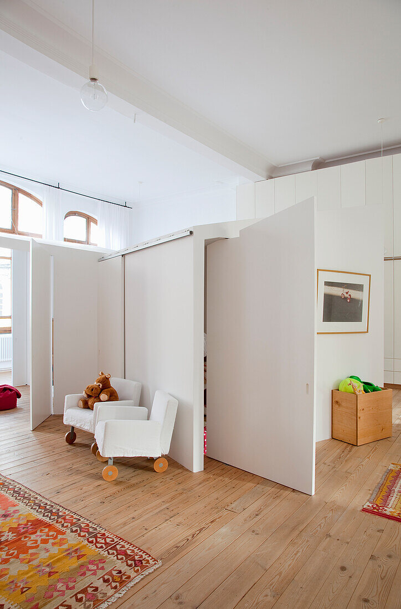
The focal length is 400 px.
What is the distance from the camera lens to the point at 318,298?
14.1 feet

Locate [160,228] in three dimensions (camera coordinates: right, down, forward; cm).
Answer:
(-95, -182, 952)

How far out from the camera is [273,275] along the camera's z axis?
3.38 metres

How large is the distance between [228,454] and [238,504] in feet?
2.60

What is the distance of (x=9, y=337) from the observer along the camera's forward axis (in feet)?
29.6

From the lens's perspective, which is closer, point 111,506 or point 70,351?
point 111,506

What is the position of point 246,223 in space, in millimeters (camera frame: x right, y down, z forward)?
(435, -773, 3768)

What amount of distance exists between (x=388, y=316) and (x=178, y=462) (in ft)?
15.0

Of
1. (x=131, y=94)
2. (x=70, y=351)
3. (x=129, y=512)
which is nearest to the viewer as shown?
(x=129, y=512)

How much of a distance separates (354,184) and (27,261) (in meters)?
6.02

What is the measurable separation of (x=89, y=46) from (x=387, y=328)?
5.87 meters

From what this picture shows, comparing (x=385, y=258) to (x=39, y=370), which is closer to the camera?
(x=39, y=370)

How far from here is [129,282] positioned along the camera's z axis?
16.5 ft

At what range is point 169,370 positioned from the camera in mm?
4039

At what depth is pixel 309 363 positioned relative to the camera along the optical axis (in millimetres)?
3055

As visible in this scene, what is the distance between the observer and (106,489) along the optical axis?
3.26m

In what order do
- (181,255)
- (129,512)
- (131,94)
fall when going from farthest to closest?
1. (131,94)
2. (181,255)
3. (129,512)

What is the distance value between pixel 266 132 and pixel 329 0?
263cm

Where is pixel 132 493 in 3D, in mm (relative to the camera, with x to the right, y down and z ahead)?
(-552, 1523, 3193)

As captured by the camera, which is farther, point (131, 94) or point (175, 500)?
point (131, 94)

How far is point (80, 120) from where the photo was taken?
18.7 feet

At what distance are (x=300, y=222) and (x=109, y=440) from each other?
2428 millimetres

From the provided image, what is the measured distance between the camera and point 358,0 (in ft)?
11.5
